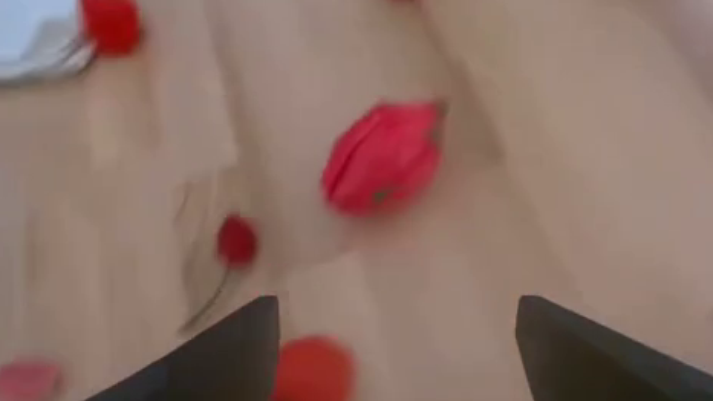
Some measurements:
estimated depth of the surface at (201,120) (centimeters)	32
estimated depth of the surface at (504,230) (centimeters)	25
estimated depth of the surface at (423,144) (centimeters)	23
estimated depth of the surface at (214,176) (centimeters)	29
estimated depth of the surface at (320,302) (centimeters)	25
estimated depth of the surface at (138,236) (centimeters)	29
